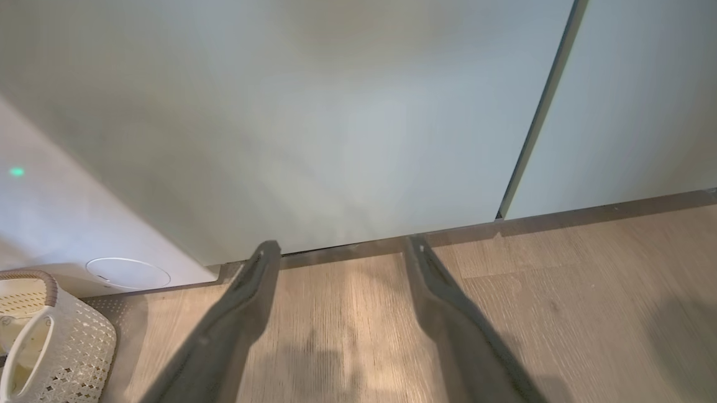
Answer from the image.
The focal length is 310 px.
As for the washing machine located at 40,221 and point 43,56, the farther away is the washing machine located at 40,221.
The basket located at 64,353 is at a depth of 13.9 inches.
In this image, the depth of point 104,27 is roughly 7.0 inches.
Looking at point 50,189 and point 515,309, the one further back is point 515,309.
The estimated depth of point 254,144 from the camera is 10.5 inches.
